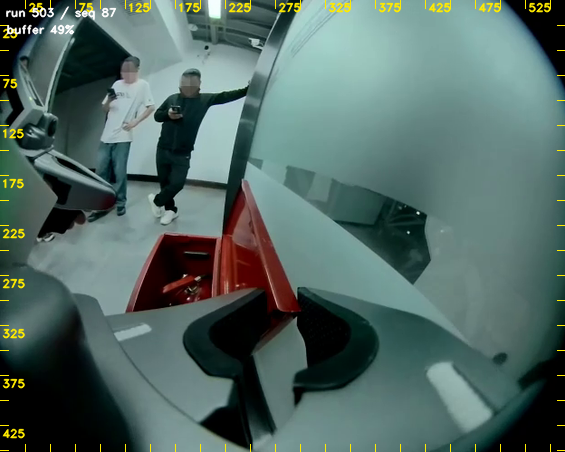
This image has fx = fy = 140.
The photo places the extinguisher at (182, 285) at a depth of 29.8cm.
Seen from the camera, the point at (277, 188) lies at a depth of 29.5cm.
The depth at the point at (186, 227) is 130.8cm.
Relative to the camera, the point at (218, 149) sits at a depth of 245.5cm.
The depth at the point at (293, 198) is 22.3cm.
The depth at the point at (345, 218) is 12.5cm.
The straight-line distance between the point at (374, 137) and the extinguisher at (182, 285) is 47.2cm.
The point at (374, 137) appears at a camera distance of 9.6cm.
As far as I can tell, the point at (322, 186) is 15.9cm from the camera.
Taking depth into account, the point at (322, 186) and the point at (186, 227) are 159.1cm apart.
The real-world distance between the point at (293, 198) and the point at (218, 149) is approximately 303.7cm.
